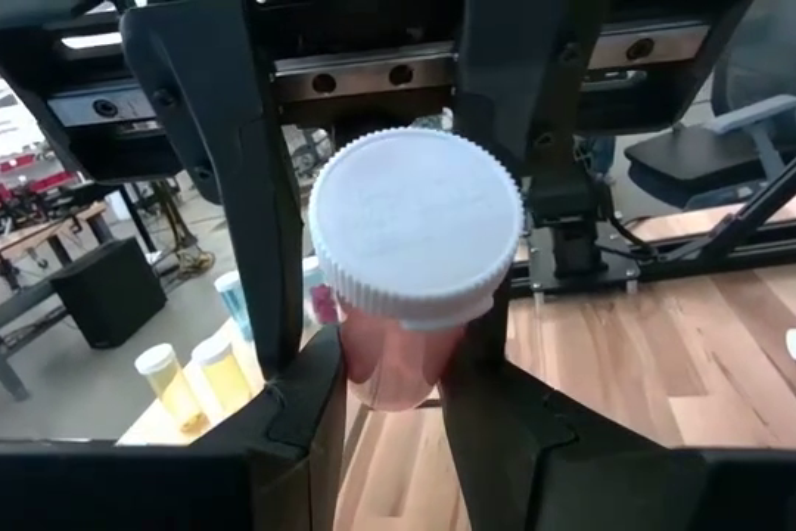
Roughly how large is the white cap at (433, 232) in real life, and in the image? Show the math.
True span ≈ 2.6 cm
Edges: (314, 185), (510, 262)
Apparent span = √((510 - 314)² + (262 - 185)²) = 211 px
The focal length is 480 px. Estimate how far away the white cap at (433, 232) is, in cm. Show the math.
Depth = focal length × true span / apparent span = 480 × 2.6 / 211 = 5.9 cm
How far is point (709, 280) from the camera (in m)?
0.546
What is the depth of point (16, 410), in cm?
275.8
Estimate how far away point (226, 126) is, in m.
0.102
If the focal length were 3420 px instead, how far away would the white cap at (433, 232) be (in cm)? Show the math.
Depth = focal length × true span / apparent span = 3420 × 2.6 / 211 = 42.1 cm
